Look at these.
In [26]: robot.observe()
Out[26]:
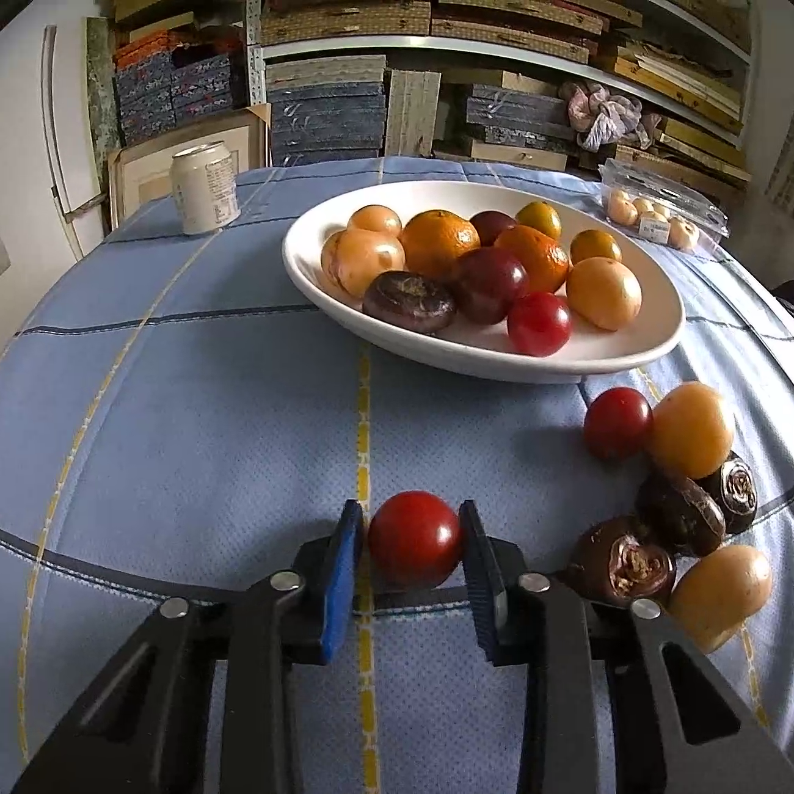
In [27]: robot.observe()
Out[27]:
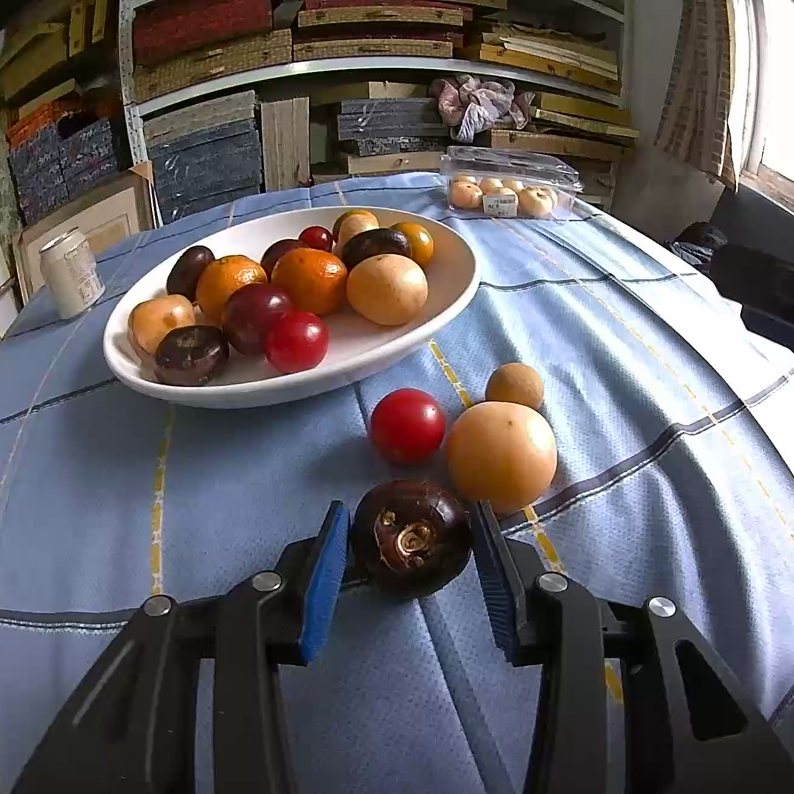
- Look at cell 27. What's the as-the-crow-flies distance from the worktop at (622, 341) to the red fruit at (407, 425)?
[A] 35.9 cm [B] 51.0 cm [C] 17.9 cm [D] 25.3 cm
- [C] 17.9 cm
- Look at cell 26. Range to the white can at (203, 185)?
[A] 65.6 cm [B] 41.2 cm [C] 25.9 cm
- [C] 25.9 cm
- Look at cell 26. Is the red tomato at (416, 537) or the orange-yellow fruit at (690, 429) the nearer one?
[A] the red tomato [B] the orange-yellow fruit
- [A] the red tomato
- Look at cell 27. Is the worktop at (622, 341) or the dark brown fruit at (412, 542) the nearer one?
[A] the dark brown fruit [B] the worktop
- [A] the dark brown fruit
